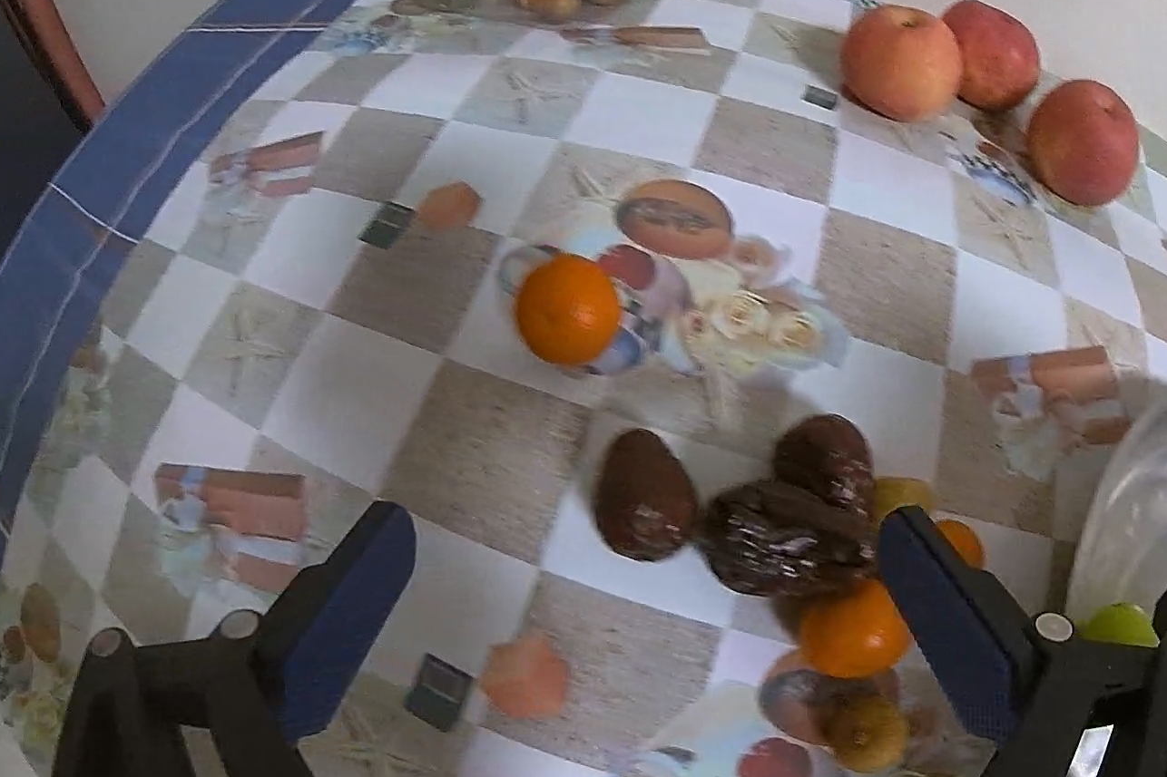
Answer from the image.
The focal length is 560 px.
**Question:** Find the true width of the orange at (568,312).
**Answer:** about 3.7 centimetres

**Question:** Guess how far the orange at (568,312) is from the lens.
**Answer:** about 18.8 centimetres

